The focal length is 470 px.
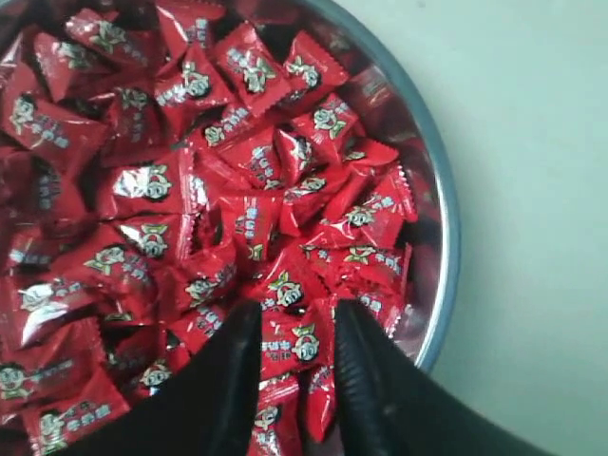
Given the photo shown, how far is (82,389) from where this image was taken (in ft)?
0.584

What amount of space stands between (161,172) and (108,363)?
0.260 ft

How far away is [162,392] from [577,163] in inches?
10.12

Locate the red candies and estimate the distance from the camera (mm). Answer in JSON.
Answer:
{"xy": [191, 171], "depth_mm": 205}

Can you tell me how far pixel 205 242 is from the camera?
20.8cm

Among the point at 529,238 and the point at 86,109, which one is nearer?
the point at 86,109

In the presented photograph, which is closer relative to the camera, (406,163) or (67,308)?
(67,308)

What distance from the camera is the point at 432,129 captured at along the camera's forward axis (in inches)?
8.08

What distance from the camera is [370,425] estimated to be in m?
0.078

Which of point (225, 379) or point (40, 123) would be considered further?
point (40, 123)

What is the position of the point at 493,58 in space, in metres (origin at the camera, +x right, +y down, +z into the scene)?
(0.103, -0.081, 0.255)

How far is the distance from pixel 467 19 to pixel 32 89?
21.4 centimetres

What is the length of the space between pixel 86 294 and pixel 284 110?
113mm

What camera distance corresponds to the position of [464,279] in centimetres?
24.1

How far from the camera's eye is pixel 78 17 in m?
0.196

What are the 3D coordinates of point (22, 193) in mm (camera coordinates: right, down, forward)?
(-110, -6, 186)

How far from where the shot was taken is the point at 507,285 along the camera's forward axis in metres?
0.245

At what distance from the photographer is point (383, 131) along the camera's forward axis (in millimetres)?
222
